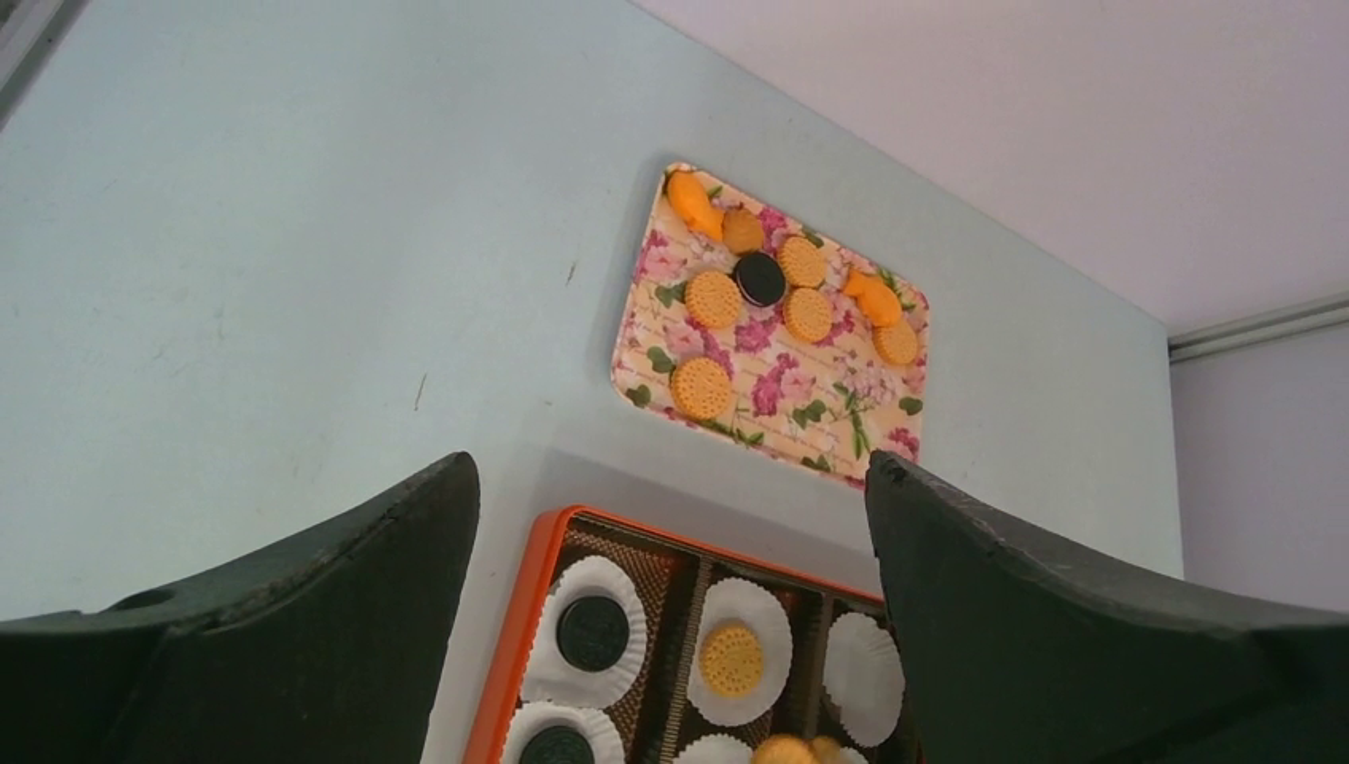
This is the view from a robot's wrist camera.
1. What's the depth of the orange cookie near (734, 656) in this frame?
around 0.478 m
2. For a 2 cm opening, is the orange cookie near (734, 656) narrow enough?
nope
